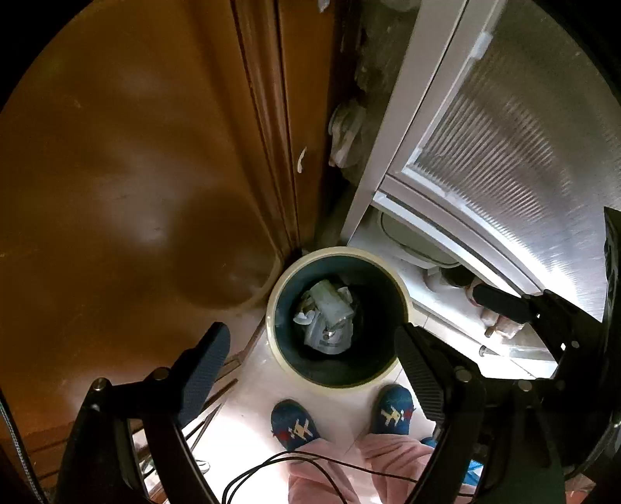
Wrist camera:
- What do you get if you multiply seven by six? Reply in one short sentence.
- Seven times six is forty-two.
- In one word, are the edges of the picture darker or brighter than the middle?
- Darker
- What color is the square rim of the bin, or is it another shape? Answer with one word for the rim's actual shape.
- Round
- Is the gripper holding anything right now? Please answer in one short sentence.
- No, the gripper's jaws are open and empty.
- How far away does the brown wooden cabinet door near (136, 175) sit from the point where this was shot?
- 61mm
